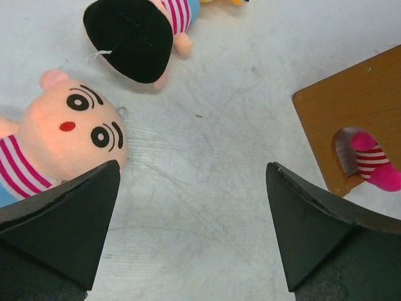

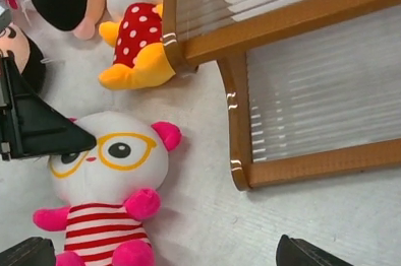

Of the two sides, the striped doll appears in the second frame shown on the left.
